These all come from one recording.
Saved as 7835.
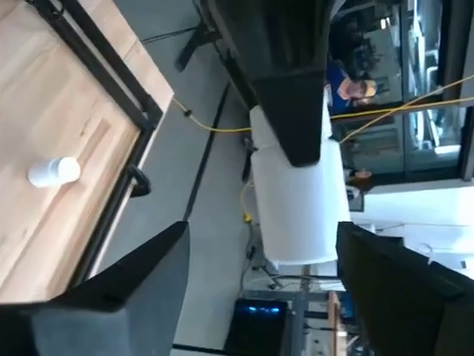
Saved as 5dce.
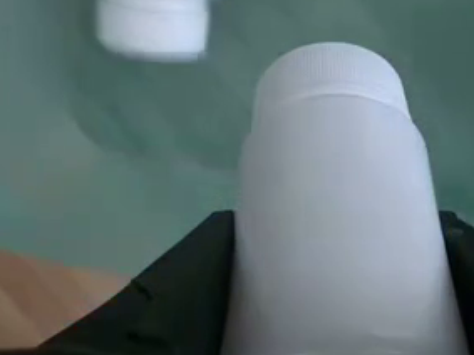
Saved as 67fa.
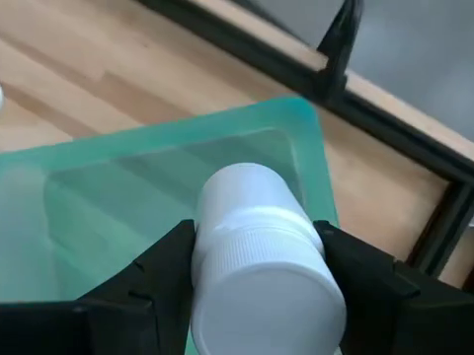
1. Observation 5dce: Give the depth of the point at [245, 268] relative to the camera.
0.3ft.
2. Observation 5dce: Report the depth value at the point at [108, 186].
0.8ft.
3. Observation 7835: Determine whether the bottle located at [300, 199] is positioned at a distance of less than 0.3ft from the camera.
No.
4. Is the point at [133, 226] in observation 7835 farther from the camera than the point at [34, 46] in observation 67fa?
Yes.
